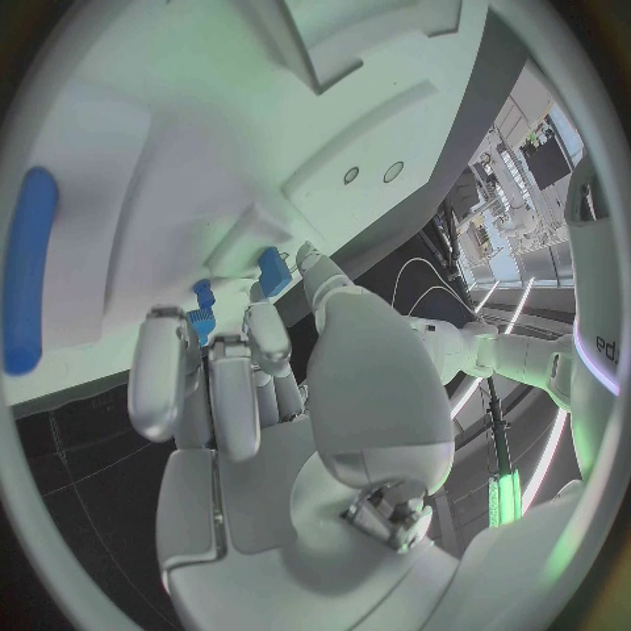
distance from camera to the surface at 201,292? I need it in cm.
Roughly 12.1 cm
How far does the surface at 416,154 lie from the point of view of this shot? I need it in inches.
Roughly 4.4 in
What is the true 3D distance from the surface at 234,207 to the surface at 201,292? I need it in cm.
Roughly 6.4 cm
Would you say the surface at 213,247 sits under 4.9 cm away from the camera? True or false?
False
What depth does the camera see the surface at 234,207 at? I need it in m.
Roughly 0.085 m
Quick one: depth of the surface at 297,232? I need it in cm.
Roughly 13.9 cm
